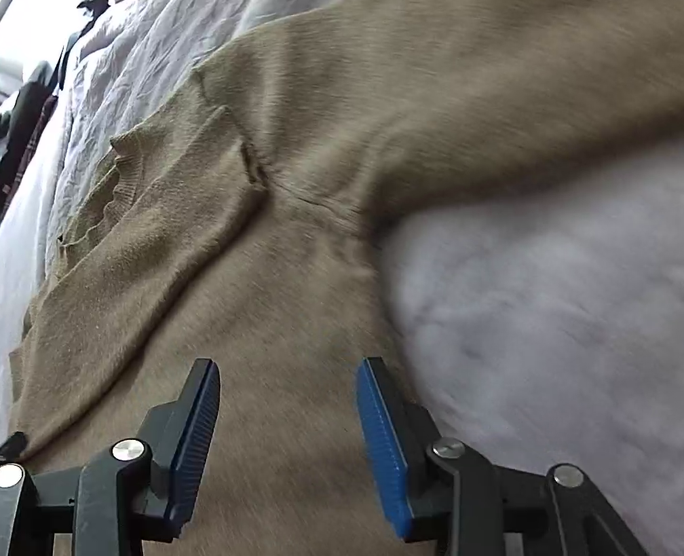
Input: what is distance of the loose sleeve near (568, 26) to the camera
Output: 10.0 centimetres.
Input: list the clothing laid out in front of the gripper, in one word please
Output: sweater
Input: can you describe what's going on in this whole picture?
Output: a brown knitted sweater is laid out on grey bedding, with one sleeve folded across its body and the other stretched out to the side. two black gripper jaws with blue pads are open above it. some dark items and a bright area show in the top left corner.
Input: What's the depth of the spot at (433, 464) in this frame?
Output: 7.6 centimetres.
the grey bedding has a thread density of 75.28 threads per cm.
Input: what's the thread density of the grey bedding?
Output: the grey bedding has a thread density of 75.28 threads per cm.
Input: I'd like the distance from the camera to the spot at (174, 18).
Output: 29.5 centimetres.
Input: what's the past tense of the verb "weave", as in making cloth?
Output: the past tense of "weave" is "wove".
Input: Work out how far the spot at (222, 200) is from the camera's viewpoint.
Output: 19.9 centimetres.
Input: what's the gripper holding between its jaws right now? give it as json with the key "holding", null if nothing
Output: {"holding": null}
